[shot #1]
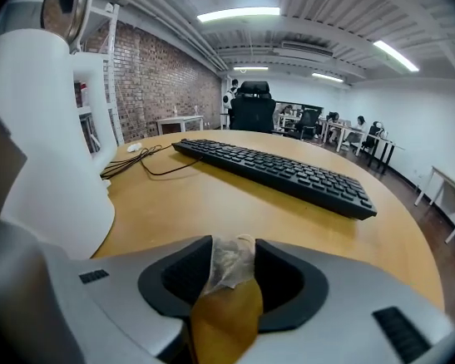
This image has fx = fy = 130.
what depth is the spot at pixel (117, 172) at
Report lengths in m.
0.25 m.

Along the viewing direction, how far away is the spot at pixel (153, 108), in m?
1.84 m.

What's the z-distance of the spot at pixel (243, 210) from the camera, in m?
0.15 m.

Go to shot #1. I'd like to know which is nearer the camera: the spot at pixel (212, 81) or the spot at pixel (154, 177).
The spot at pixel (154, 177).

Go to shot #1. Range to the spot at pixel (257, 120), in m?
1.38 m.

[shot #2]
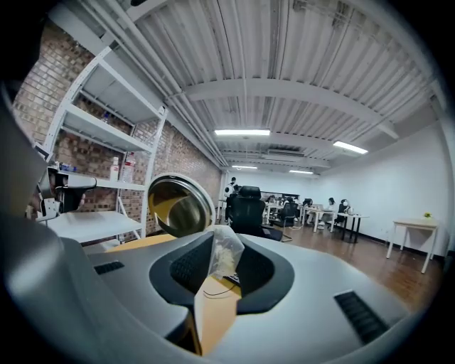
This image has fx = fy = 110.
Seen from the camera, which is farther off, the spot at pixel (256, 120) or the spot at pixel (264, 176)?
The spot at pixel (264, 176).

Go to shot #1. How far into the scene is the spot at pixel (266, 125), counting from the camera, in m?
1.37 m.

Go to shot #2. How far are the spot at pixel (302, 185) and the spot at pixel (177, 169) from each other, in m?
4.90 m.

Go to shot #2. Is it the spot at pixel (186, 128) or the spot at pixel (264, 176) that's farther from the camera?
The spot at pixel (264, 176).

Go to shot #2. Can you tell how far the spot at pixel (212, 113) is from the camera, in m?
2.34 m.

